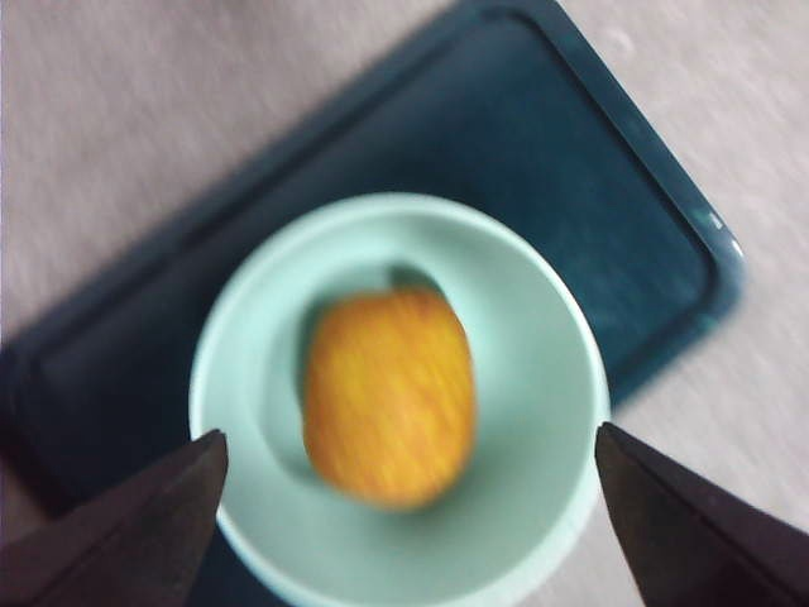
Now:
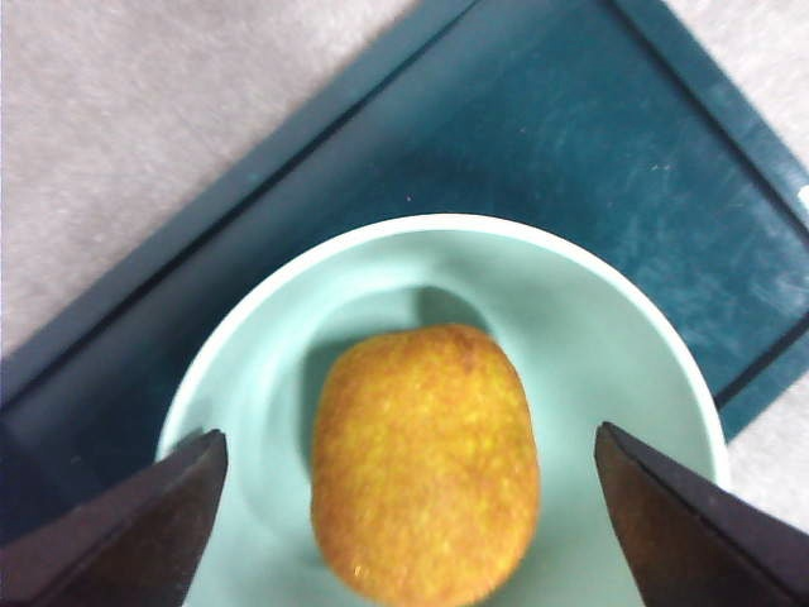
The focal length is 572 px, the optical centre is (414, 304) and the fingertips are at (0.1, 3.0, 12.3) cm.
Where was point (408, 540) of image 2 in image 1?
[377, 445]
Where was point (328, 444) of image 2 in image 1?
[318, 373]
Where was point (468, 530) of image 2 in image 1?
[422, 440]
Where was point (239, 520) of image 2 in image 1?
[245, 435]
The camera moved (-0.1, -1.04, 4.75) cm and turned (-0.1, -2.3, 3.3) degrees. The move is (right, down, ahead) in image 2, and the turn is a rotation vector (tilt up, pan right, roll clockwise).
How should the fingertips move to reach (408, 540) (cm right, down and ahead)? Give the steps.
Same point in image 1: (377, 445)
Lens distortion: small
Corrected for the turn = (377, 445) rotated by (0.1, 2.3, -3.3) degrees = (408, 445)
Shift in y = 445 - 540 = -95 px
Pixels from centre = 445 - 304 = 141 px
Depth = (focal length * move down - pixels from centre * move ahead) / shift = (572 * (-1.04) - 141 * 4.75) / (-95) = (-594.88 - 669.75) / (-95) = -1264.63 / (-95) = 13.3 cm
Right of the camera = (x - centre x) * depth / focal length = (408 - 414) * 13.3 / 572 = -0.1 cm
Down from the camera = (y - centre y) * depth / focal length = (540 - 304) * 13.3 / 572 = 5.5 cm
Offset = (right, down, depth) - fingertips = (-0.1, 5.5, 13.3) - (0.1, 3.0, 12.3) = (-0.2, 2.5, 1.0) cm
Is that point where the fingertips would close? no
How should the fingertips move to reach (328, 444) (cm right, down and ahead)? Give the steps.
Same point in image 1: (318, 373)
Lens distortion: small
Corrected for the turn = (318, 373) rotated by (0.1, 2.3, -3.3) degrees = (346, 376)
Shift in y = 376 - 444 = -68 px
Pixels from centre = 376 - 304 = 72 px
Depth = (focal length * move down - pixels from centre * move ahead) / shift = (572 * (-1.04) - 72 * 4.75) / (-68) = (-594.88 - 342) / (-68) = -936.88 / (-68) = 13.8 cm
Right of the camera = (x - centre x) * depth / focal length = (328 - 414) * 13.8 / 572 = -2.1 cm
Down from the camera = (y - centre y) * depth / focal length = (444 - 304) * 13.8 / 572 = 3.4 cm
Offset = (right, down, depth) - fingertips = (-2.1, 3.4, 13.8) - (0.1, 3.0, 12.3) = (-2.2, 0.4, 1.5) cm
Is that point where the fingertips would close? maybe
